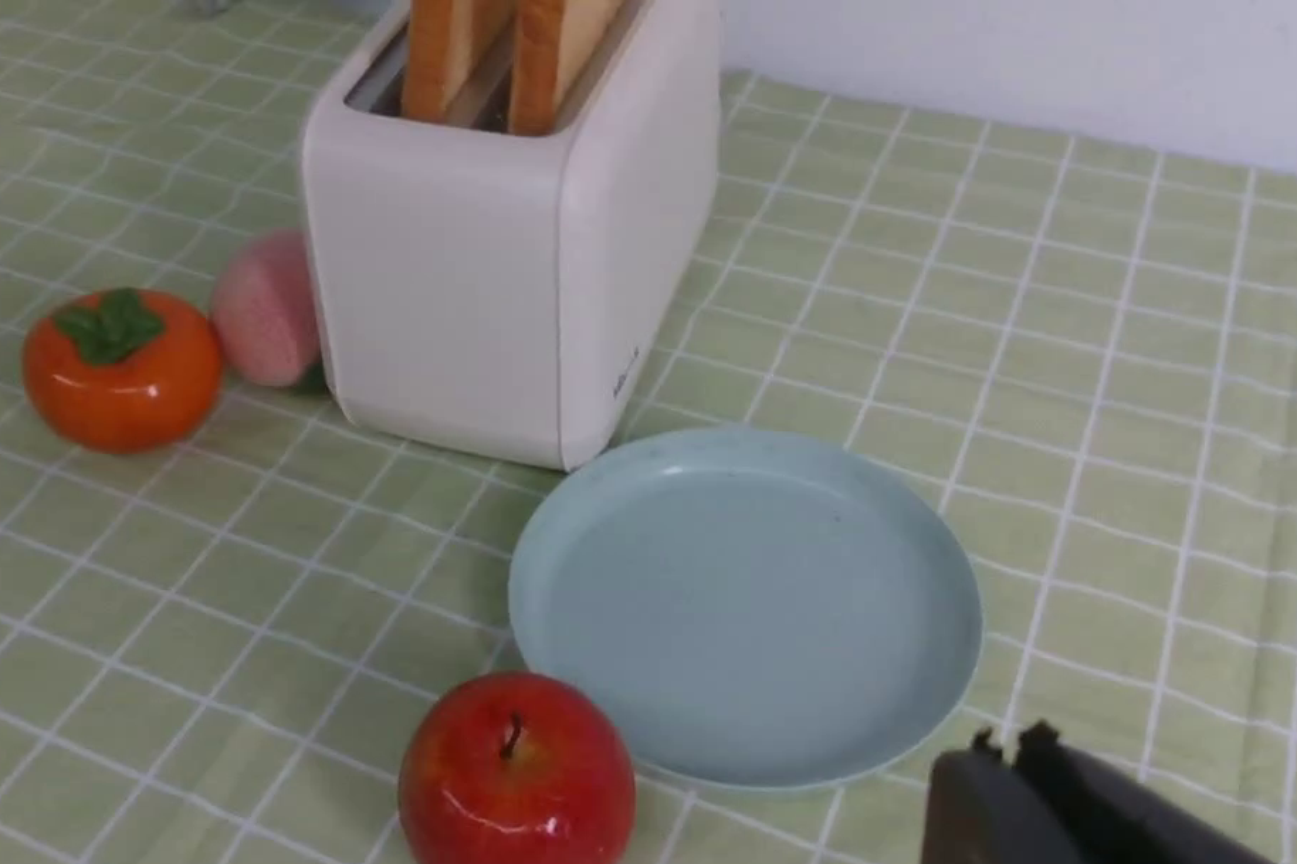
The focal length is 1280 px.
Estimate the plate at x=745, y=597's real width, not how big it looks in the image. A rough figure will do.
about 19 centimetres
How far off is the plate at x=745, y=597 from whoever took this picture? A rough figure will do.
about 54 centimetres
